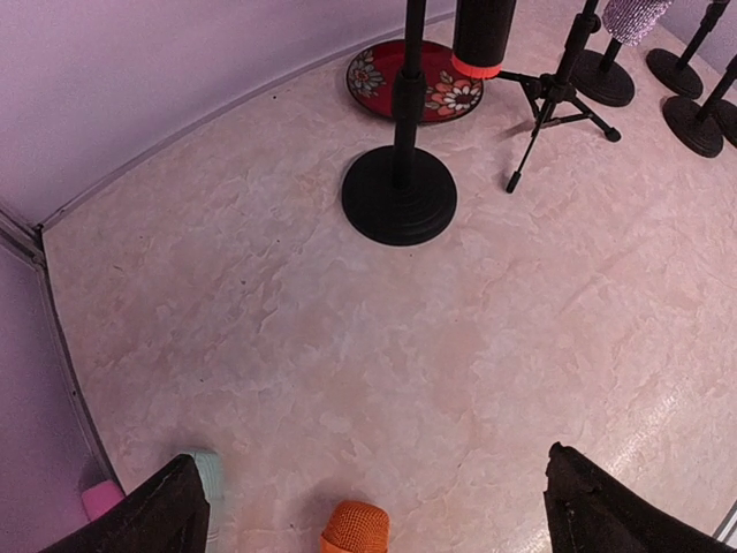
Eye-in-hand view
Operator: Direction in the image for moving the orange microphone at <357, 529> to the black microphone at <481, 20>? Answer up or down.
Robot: Up
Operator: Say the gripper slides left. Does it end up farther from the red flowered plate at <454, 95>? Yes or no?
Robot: Yes
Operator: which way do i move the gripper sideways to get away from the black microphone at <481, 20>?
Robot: Left
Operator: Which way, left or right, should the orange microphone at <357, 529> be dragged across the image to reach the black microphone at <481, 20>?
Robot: Right
